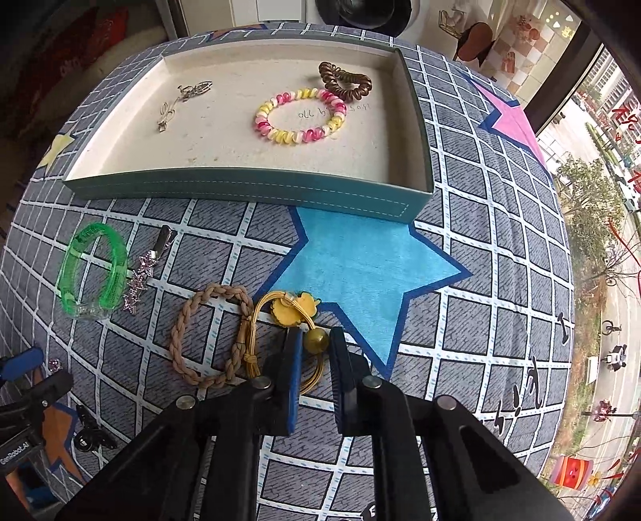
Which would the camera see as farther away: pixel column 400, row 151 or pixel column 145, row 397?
Pixel column 400, row 151.
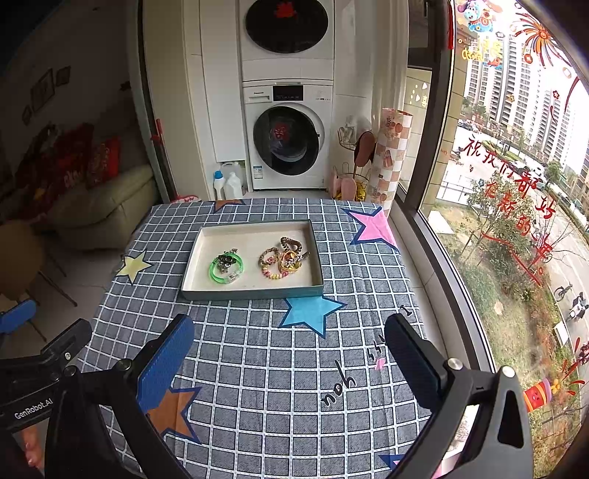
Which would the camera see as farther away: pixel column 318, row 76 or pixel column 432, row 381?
Pixel column 318, row 76.
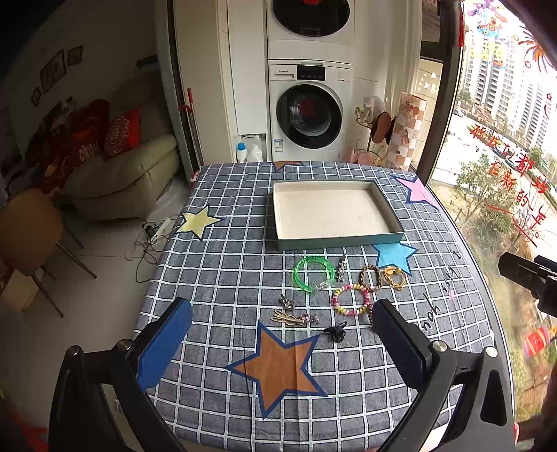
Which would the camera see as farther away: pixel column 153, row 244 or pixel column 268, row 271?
Pixel column 153, row 244.
